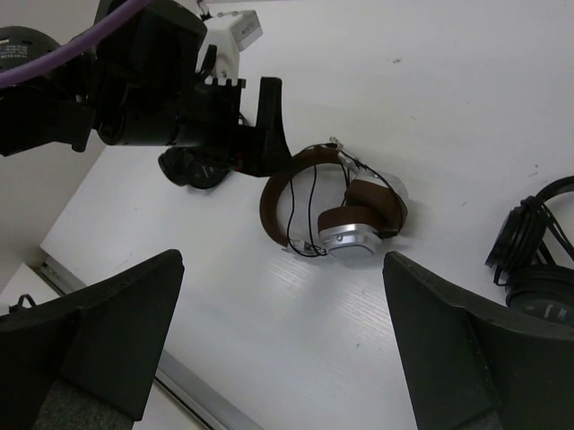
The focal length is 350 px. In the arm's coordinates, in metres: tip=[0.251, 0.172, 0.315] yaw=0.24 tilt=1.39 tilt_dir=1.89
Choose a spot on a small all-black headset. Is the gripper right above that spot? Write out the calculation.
Small all-black headset: pixel (539, 286)
Where the gripper would land: (401, 347)
Gap right in the image: about 0.133 m
Gap up in the image: about 0.035 m
Image right, in the arm's axes = (cos(yaw), sin(yaw)) = (cos(0.24), sin(0.24)) = (0.971, 0.238)
Image up, in the arm's axes = (-sin(yaw), cos(yaw)) = (-0.238, 0.971)
Move = gap right * image right + gap up * image up = 0.133 * (0.971, 0.238) + 0.035 * (-0.238, 0.971) = (0.121, 0.066) m
New position = tip + move = (0.251, 0.172) + (0.121, 0.066) = (0.372, 0.238) m
Distance to move = sqrt(0.121^2 + 0.066^2) = 0.138 m
Lined up (within 0.02 m)? 0.138 >= 0.02, so no
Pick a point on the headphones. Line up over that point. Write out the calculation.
Headphones: pixel (353, 228)
Where the gripper would land: (401, 347)
Gap right in the image: about -0.024 m
Gap up in the image: about 0.116 m
Image right, in the arm's axes = (cos(yaw), sin(yaw)) = (cos(0.24), sin(0.24)) = (0.971, 0.238)
Image up, in the arm's axes = (-sin(yaw), cos(yaw)) = (-0.238, 0.971)
Move = gap right * image right + gap up * image up = -0.024 * (0.971, 0.238) + 0.116 * (-0.238, 0.971) = (-0.051, 0.107) m
New position = tip + move = (0.251, 0.172) + (-0.051, 0.107) = (0.200, 0.279) m
Distance to move = sqrt((-0.051)^2 + 0.107^2) = 0.119 m
Lined up before moving (within 0.02 m)? 0.119 >= 0.02, so no
